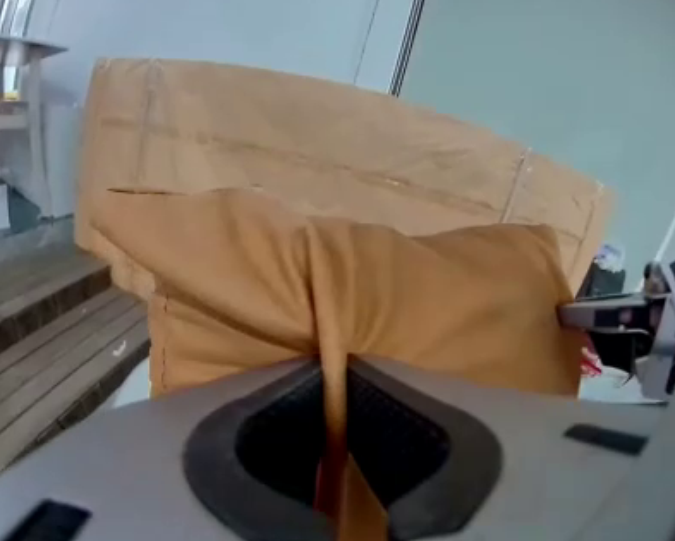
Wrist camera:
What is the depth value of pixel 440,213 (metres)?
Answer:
Around 0.709 m.
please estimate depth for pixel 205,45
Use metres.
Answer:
The camera is 0.606 m from pixel 205,45.
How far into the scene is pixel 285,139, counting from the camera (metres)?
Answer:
Maybe 0.667 m.
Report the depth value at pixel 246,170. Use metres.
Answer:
0.719 m, roughly.
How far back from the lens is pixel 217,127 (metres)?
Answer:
Around 0.670 m.
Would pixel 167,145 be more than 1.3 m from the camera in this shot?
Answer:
no
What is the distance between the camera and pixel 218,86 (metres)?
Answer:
Its depth is about 0.616 m.
